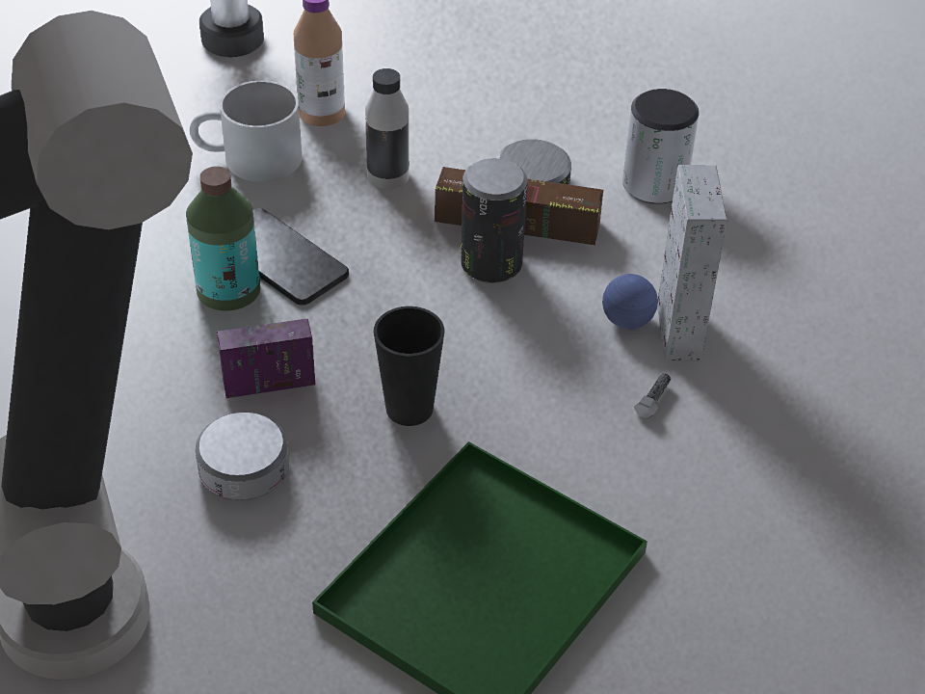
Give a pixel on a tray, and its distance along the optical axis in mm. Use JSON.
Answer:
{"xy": [481, 579], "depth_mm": 1386}

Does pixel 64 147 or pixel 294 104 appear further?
pixel 294 104

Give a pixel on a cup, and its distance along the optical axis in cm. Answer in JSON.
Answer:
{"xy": [409, 371], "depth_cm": 145.1}

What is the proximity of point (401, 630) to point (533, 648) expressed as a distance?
0.11m

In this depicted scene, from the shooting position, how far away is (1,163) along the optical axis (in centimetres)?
99.3

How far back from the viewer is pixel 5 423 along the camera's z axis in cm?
150.9

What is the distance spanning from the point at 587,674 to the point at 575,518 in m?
0.17

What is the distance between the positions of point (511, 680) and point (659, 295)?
1.588ft

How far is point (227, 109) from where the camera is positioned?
69.79 inches

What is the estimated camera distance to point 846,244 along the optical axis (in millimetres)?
1717

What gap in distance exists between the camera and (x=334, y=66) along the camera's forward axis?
1.80 m

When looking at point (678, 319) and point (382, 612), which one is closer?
point (382, 612)

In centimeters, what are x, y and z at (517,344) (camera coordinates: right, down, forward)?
(5.7, -0.2, 159.8)

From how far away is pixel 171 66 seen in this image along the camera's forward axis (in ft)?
6.32

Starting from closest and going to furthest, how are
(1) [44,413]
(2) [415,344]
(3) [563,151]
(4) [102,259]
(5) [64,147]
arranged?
1. (5) [64,147]
2. (4) [102,259]
3. (1) [44,413]
4. (2) [415,344]
5. (3) [563,151]

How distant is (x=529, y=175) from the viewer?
5.691ft

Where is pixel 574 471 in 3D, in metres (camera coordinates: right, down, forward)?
(0.106, 0.118, 1.480)

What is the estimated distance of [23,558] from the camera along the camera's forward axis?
1197 mm

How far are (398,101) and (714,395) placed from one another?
0.47 metres
